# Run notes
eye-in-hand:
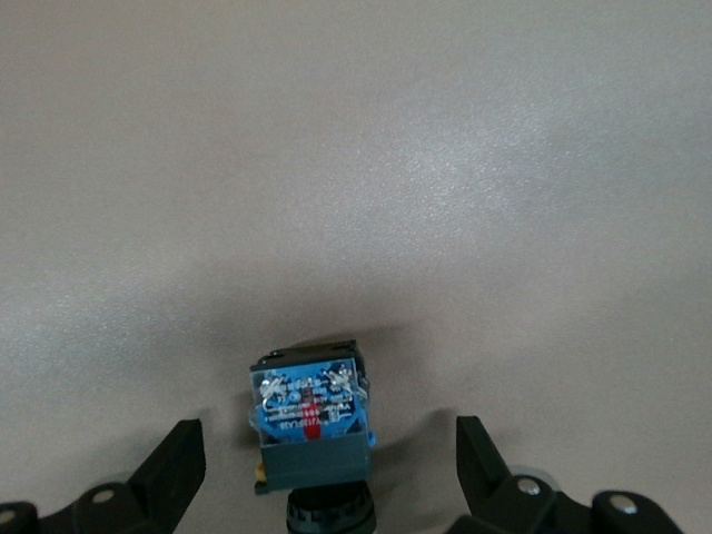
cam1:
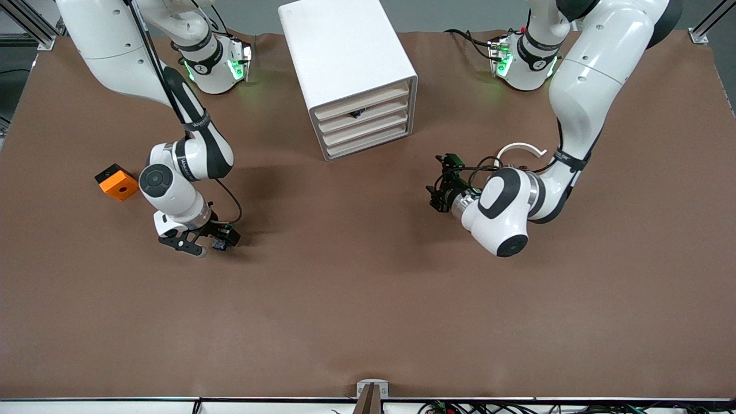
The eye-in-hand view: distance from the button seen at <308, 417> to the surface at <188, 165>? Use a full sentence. The distance from the button seen at <308, 417> to the surface at <188, 165> is 3.8 inches.
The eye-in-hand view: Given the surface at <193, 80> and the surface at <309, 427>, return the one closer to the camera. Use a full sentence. Of the surface at <309, 427> and the surface at <193, 80>, the one nearer the lens is the surface at <309, 427>.
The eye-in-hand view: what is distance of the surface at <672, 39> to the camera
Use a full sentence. The range from the camera to the surface at <672, 39> is 5.9 inches.
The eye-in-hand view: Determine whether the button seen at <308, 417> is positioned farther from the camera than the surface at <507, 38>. No
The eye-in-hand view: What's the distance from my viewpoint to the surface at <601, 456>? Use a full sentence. The camera is separated from the surface at <601, 456> by 6.1 inches.
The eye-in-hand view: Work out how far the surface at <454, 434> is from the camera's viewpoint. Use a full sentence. The camera depth at the surface at <454, 434> is 6.1 inches.
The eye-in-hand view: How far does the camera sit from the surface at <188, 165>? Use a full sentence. Relative to the camera, the surface at <188, 165> sits at a depth of 6.0 inches.
